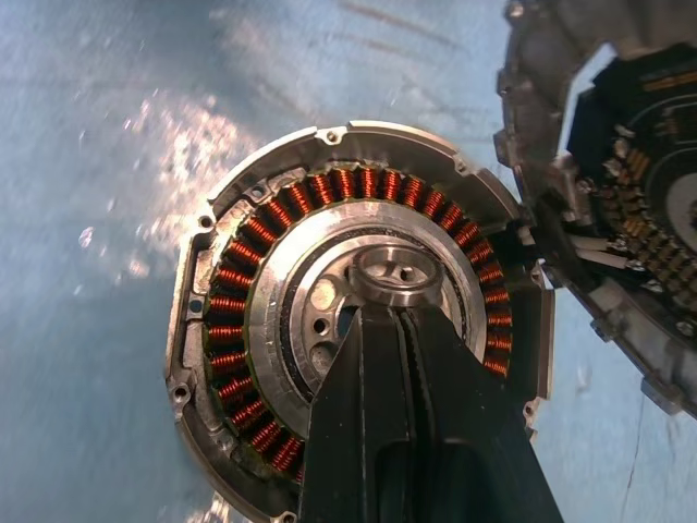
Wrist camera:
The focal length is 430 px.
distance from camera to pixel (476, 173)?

Its depth is about 0.105 meters.

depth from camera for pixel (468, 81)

Pixel (468, 81) sits about 0.152 meters away.

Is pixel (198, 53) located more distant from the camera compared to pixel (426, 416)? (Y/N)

Y

